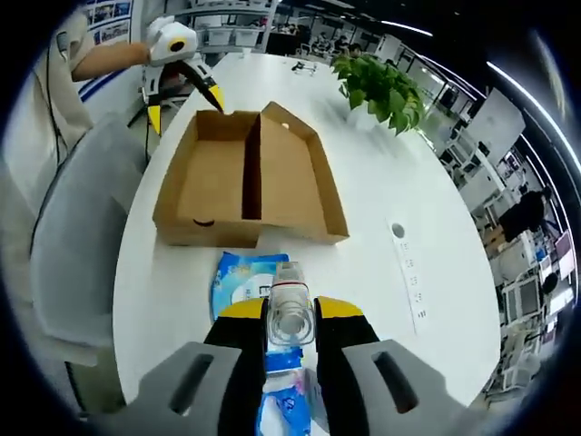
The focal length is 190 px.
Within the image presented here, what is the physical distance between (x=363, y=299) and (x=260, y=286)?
0.191 m

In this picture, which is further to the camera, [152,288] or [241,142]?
[241,142]

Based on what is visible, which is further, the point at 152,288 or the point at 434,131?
the point at 434,131

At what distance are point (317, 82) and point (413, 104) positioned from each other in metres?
0.641

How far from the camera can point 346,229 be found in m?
0.330

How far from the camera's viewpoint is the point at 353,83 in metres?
0.494

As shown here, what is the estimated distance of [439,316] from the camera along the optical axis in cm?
30.6

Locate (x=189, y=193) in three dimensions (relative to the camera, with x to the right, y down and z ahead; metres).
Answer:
(-0.202, -0.043, 0.340)

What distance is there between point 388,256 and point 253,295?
28.9 cm

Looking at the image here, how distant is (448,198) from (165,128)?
91.54 inches

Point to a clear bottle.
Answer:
[290, 313]

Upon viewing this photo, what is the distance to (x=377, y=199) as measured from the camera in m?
0.453

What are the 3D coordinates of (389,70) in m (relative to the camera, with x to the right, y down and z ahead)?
(0.308, -0.451, 0.409)

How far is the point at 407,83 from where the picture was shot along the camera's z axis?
0.433 m

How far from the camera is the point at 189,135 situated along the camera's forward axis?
34.1 cm

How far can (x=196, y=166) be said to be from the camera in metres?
0.378

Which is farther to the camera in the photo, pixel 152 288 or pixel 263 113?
pixel 263 113

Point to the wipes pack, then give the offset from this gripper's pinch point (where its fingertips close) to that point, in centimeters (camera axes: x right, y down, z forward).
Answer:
(247, 282), offset (-7.2, 3.7, 12.0)

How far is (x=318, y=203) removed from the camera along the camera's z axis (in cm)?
38.4
